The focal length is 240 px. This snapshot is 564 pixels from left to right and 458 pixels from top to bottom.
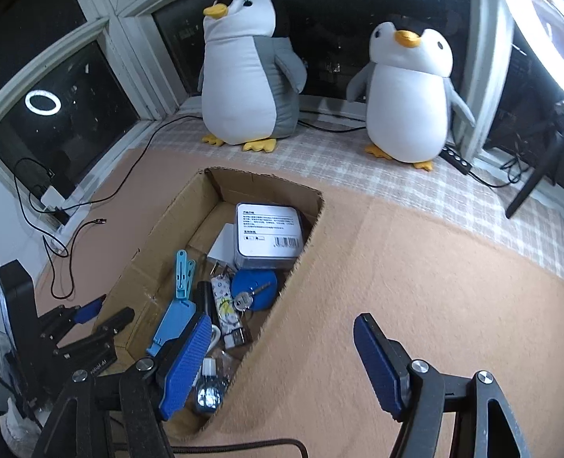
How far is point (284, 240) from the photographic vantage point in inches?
9.38

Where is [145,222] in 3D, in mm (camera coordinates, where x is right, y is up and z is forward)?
(-223, 15, 355)

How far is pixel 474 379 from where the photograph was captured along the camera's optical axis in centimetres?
5.6

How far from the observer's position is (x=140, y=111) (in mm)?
546

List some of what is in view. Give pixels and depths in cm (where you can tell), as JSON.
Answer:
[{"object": "cardboard box", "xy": [186, 211], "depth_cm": 28.9}, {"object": "dark cord", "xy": [272, 443]}, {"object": "blue phone stand", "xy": [174, 322], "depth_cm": 23.7}, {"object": "grey tin", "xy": [269, 235], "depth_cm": 23.8}, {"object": "small bottle", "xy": [209, 393], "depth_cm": 18.5}, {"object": "blue clothespin", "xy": [184, 274], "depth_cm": 25.3}]

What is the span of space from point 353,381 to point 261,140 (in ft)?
1.221

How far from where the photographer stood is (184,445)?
165 millimetres

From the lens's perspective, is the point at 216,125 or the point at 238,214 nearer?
the point at 238,214

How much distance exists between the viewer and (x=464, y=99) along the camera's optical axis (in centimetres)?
25.4

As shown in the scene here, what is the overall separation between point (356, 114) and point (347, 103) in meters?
0.031

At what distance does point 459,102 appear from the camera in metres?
0.221

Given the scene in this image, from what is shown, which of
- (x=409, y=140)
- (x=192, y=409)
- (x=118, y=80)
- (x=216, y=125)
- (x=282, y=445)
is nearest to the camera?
(x=282, y=445)

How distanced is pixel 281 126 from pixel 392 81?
19.2 cm

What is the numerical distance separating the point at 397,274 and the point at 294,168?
20.9 cm

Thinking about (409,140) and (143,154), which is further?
(143,154)

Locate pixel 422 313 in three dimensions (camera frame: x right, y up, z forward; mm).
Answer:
(143, -82, 207)

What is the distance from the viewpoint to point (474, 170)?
0.973ft

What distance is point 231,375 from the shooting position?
0.658 feet
